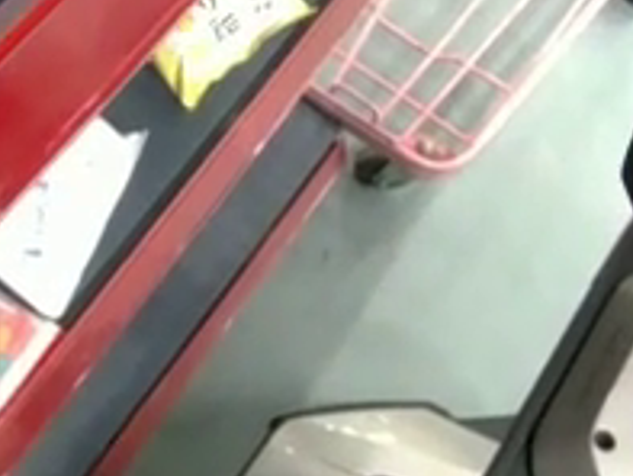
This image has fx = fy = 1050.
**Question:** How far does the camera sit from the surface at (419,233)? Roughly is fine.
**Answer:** Its depth is about 137 cm.

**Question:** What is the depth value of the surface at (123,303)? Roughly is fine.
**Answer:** That's 69 cm.

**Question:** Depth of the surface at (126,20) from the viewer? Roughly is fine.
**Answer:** 27 cm.

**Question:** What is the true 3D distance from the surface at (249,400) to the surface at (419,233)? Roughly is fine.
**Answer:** Roughly 32 cm in a straight line.

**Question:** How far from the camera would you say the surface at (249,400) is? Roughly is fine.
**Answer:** Somewhere near 121 cm.

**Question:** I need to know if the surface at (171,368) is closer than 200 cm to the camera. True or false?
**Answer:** True

